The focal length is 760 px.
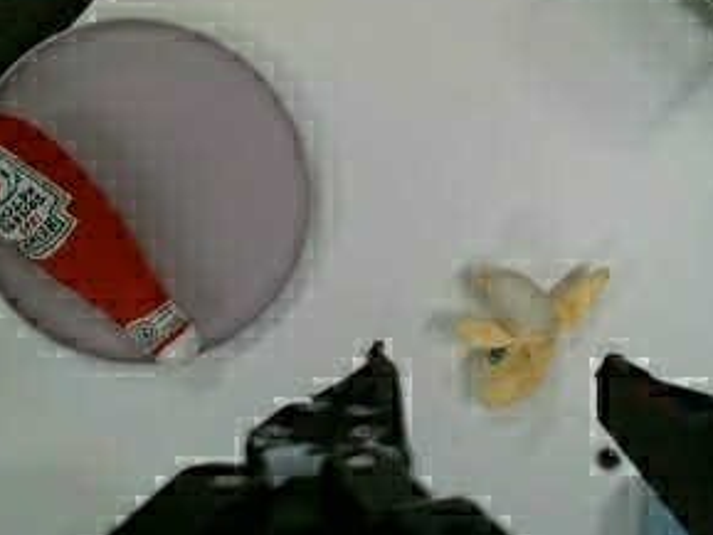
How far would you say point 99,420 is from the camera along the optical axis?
57.1cm

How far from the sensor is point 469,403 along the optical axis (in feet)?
1.866

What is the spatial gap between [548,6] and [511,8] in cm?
2.8

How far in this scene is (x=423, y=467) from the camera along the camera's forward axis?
573 millimetres

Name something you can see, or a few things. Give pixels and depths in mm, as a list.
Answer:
- banana (524, 334): 564 mm
- white counter (437, 112): 565 mm
- grey plate (191, 136): 551 mm
- red ketchup bottle (72, 235): 496 mm

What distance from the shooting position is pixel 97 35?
54.6 centimetres

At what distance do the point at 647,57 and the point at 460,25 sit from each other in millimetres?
143

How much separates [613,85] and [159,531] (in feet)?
1.806

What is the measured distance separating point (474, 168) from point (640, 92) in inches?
5.39

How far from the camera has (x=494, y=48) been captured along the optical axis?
565 mm

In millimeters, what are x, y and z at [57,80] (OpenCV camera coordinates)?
(-216, -136, 549)

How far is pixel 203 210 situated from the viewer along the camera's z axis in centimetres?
55.2

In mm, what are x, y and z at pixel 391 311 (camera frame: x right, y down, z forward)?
(26, 33, 565)

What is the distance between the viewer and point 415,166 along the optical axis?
56.5 cm

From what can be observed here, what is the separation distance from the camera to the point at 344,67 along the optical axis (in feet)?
1.840
